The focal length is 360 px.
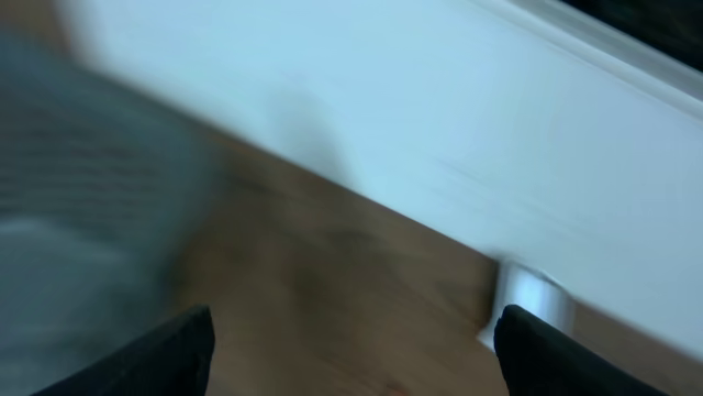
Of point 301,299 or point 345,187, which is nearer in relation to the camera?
point 301,299

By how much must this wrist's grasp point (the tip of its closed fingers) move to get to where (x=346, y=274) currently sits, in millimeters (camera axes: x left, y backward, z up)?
(11, -445, -81)

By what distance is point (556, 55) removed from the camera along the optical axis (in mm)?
379

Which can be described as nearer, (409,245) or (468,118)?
(468,118)

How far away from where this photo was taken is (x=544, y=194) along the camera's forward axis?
0.51m

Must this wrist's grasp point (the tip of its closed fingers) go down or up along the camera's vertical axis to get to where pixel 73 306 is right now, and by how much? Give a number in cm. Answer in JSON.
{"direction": "down", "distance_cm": 8.3}

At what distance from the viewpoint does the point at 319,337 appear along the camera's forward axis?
47.6 centimetres

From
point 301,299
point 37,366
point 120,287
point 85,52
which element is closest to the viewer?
point 37,366

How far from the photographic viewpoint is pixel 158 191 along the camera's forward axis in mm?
522

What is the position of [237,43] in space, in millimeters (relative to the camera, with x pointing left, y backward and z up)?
(160, -486, 212)

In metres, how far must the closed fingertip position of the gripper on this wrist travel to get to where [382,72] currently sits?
0.41

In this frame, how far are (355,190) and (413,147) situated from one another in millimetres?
149

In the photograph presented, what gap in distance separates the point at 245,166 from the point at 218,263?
6.94 inches

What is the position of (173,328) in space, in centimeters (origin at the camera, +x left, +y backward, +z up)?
(4.0, -7.8, -2.9)

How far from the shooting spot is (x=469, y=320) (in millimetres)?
560

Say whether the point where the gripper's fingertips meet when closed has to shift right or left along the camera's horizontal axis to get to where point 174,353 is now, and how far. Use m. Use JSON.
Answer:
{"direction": "left", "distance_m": 0.038}

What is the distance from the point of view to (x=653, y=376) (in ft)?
1.99

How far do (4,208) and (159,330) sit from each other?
19.34 inches

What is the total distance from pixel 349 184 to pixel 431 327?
0.26 metres

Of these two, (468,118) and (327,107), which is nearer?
(468,118)

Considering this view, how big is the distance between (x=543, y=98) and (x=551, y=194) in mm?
153

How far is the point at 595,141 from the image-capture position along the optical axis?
16.87 inches

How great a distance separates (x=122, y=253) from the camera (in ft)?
1.40

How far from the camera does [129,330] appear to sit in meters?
0.38

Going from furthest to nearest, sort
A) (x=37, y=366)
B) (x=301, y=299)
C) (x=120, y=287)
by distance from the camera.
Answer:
1. (x=301, y=299)
2. (x=120, y=287)
3. (x=37, y=366)

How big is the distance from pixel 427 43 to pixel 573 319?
0.54 metres

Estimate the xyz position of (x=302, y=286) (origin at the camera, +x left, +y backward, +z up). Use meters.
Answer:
(0.074, -0.509, -0.125)
